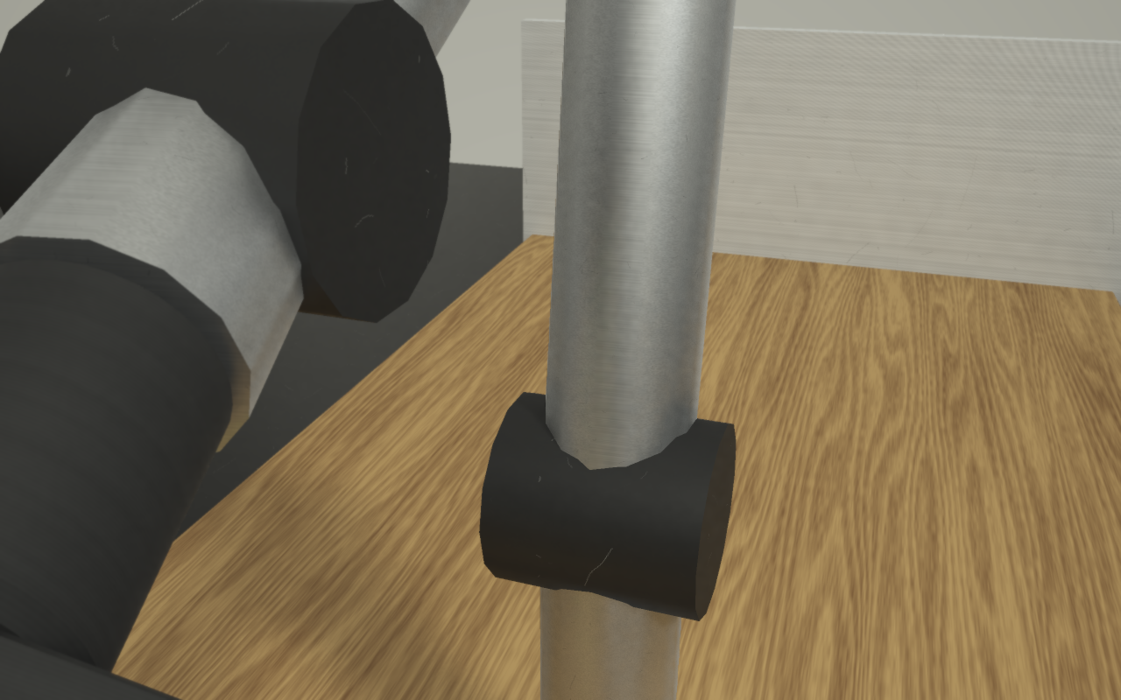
Operator: Which of the two, point (909,215) or point (97,205), is further from the camera? Answer in a sentence.
Robot: Point (909,215) is farther.
Operator: From this vantage point, how far off is point (88,556)? Answer in a sentence.
Robot: That's 13.0 cm.
Operator: Camera distance of point (152,132)? Tell me briefly.
Robot: Estimated at 18.1 cm.
Operator: whether point (1067,268) is farther from the viewer than point (427,89)
Return a boolean.
Robot: true
